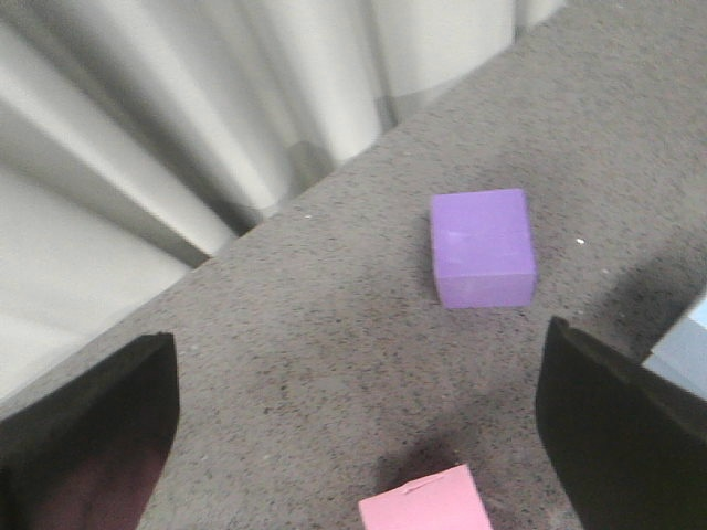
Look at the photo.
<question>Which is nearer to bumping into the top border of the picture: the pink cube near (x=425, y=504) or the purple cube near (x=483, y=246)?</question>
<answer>the purple cube</answer>
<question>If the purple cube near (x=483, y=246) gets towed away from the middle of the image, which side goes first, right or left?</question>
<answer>right</answer>
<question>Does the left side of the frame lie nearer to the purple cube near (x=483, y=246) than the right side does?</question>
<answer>no</answer>
